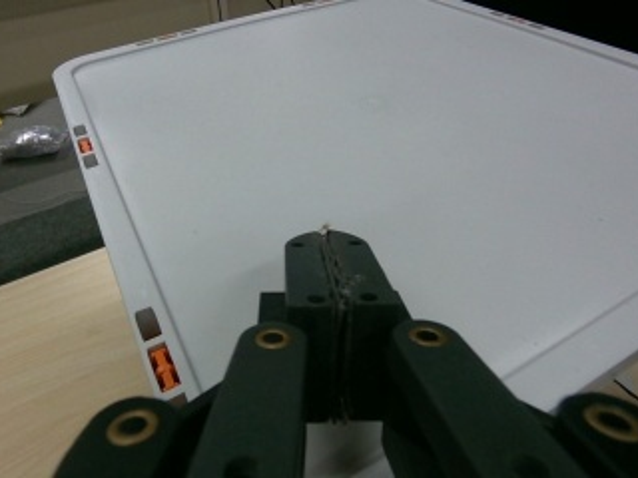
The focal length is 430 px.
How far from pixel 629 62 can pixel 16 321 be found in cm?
40.8

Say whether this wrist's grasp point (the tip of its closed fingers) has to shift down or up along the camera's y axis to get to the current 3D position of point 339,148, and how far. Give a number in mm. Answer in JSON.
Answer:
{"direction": "up", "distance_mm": 43}

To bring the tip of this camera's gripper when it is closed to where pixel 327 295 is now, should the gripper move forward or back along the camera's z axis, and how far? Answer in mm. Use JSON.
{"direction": "back", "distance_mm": 35}

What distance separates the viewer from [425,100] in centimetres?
19.4

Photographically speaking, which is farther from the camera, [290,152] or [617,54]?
[617,54]

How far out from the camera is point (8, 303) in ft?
1.043

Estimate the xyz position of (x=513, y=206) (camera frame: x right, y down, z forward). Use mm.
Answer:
(62, -11, 144)

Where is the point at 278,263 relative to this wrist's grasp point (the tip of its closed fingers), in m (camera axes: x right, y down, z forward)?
(-0.013, -0.001, 0.010)

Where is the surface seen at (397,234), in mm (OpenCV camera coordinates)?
(24, -1, 134)

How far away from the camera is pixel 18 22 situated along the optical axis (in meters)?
1.088

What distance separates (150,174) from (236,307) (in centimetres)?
7.1

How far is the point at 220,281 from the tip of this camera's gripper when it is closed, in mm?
30

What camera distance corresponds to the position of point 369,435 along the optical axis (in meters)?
0.082

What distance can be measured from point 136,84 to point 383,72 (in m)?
0.121

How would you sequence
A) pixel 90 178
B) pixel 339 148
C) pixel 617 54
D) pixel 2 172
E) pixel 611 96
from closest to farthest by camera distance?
pixel 90 178
pixel 339 148
pixel 611 96
pixel 617 54
pixel 2 172

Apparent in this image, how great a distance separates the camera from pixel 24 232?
1.265m

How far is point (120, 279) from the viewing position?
0.116 metres

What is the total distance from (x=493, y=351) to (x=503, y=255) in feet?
0.110

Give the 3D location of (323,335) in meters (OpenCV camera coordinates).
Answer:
(0.001, 0.017, 0.076)

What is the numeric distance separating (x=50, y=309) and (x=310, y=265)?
12.12 inches

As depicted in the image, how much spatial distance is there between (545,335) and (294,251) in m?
0.065

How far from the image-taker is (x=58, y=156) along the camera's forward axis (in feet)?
5.127

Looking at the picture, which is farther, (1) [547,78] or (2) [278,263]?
(1) [547,78]

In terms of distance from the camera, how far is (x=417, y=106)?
0.624 feet

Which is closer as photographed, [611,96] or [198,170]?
[198,170]

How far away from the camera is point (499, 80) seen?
0.204 metres

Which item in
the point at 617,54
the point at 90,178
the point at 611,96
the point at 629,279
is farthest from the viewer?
the point at 617,54
